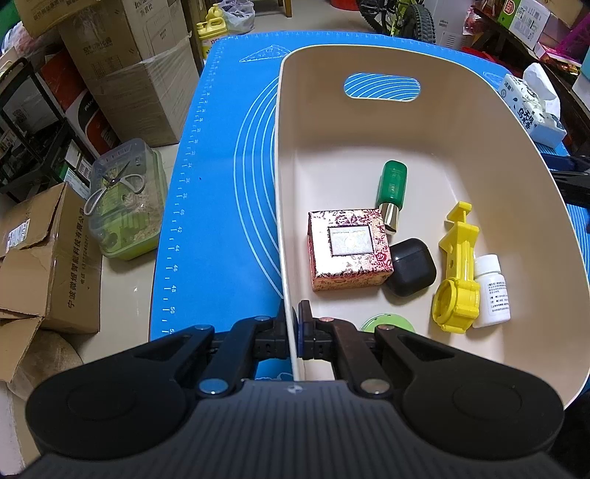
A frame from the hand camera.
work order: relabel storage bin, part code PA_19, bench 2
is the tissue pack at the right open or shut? it's open, with a tissue sticking out of the top.
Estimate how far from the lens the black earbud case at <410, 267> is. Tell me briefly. Roughly 20.7cm.
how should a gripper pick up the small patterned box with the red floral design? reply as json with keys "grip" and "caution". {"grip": "close the jaws gently on two opposite sides", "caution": "don't squeeze hard, the sides could get crushed"}
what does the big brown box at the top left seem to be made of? corrugated cardboard
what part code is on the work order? PA_19
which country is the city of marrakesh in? morocco
